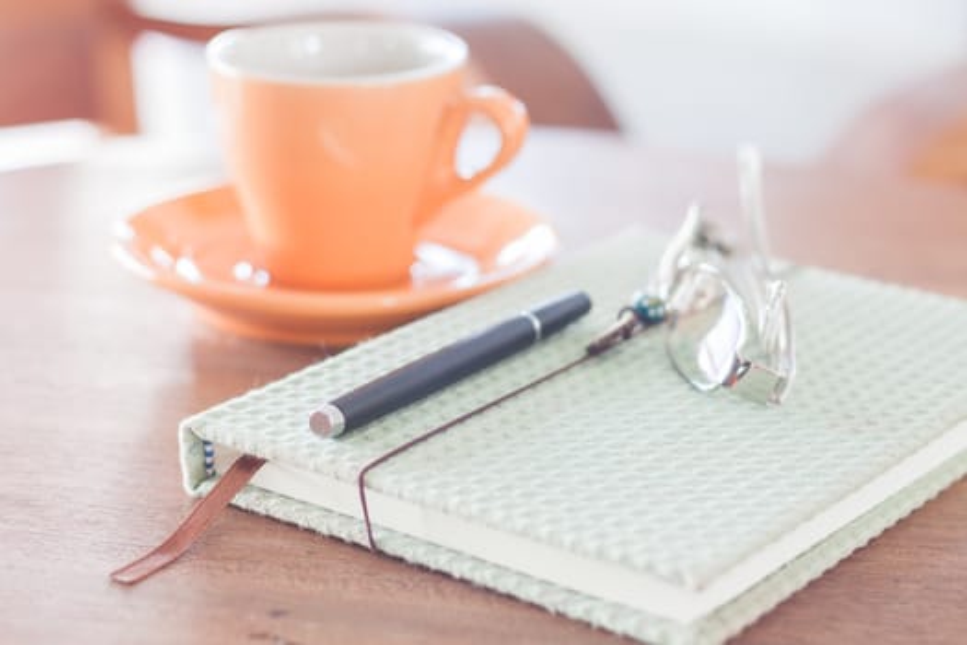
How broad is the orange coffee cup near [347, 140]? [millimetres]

about 83 millimetres

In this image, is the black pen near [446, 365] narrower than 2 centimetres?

yep

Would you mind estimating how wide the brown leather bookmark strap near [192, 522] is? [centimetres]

about 0.6 centimetres

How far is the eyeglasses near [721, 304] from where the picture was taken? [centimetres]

about 71.1 centimetres

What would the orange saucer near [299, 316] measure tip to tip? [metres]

about 0.134 metres

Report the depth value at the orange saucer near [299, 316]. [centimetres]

about 72.2 centimetres

